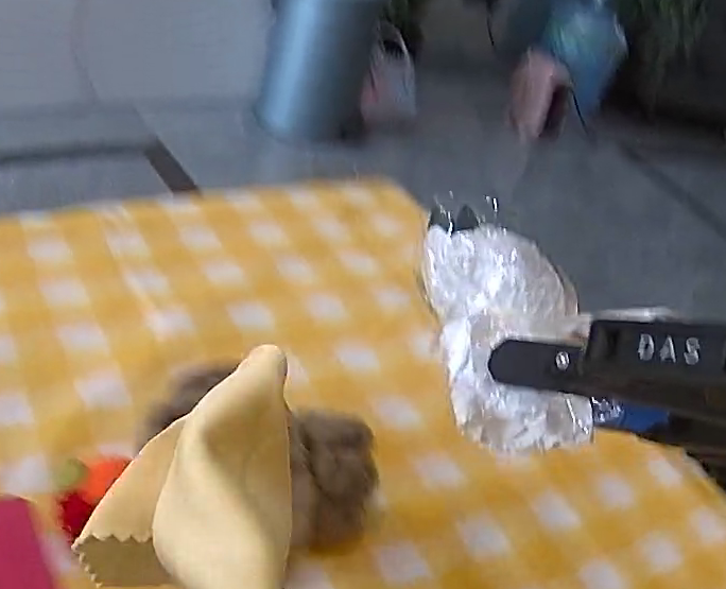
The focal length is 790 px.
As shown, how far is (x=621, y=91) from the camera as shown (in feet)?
8.58

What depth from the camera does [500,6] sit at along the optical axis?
2.39 meters

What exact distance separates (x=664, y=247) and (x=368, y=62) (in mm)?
827

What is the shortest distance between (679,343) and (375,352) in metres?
0.34

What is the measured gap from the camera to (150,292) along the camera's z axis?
0.53 meters

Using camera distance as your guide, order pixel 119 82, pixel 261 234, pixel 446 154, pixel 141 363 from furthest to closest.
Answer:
pixel 446 154 → pixel 119 82 → pixel 261 234 → pixel 141 363

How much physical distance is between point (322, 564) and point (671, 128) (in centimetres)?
279.7

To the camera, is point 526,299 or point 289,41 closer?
point 526,299

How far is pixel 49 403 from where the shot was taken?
1.388 ft

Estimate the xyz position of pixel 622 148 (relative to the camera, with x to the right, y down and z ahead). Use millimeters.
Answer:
(818, -471, 2377)

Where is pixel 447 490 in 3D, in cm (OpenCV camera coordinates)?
(5.1, 11.4, 45.9)

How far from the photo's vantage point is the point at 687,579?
444 mm

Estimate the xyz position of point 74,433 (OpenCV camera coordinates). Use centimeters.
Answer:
(-15.8, 7.5, 41.2)

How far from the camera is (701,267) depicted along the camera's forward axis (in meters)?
1.83

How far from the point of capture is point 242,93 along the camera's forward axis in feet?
5.92

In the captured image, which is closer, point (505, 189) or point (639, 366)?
point (639, 366)

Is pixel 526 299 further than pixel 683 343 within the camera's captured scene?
Yes

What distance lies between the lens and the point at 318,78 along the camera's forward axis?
166.8cm

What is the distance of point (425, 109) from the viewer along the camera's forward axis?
6.862ft

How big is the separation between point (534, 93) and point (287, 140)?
0.79 metres

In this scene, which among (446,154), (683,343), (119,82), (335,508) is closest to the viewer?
(683,343)

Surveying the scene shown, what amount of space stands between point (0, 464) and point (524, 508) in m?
0.30

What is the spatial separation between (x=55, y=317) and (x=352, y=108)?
4.484ft
